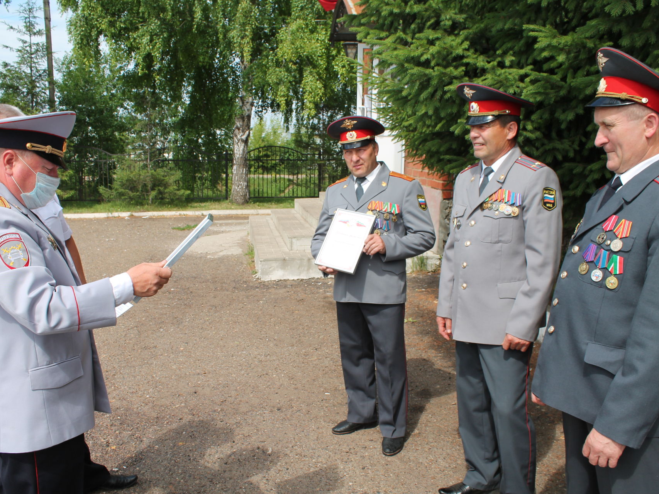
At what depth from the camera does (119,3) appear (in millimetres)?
14503

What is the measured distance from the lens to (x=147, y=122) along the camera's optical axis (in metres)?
15.8

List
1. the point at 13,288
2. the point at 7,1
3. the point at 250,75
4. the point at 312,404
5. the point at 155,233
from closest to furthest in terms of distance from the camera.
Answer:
the point at 13,288 < the point at 312,404 < the point at 155,233 < the point at 250,75 < the point at 7,1

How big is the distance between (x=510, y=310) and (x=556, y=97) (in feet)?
5.90

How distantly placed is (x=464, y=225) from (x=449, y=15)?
212cm

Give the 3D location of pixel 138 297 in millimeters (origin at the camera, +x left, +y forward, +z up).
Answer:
(763, 2099, -201)

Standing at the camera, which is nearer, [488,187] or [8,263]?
[8,263]

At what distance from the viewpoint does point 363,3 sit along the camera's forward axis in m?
4.59

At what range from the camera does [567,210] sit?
4249 mm

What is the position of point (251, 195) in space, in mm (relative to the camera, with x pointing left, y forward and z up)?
(2995, 20299, 1991)

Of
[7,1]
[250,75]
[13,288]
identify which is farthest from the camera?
[7,1]

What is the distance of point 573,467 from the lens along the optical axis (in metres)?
2.07

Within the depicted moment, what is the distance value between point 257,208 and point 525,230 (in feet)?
46.2

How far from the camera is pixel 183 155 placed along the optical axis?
17741mm

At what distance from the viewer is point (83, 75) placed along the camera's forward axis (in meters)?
18.6

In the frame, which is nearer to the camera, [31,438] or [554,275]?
[31,438]

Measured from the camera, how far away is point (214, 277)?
7890mm

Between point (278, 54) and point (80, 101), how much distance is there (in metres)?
8.41

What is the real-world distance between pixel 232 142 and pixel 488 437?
18455mm

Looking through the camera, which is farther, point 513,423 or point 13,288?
point 513,423

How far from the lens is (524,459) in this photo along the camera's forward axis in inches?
105

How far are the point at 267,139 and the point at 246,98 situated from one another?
1830 centimetres

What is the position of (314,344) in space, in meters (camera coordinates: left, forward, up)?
(0.15, 5.25, -0.96)
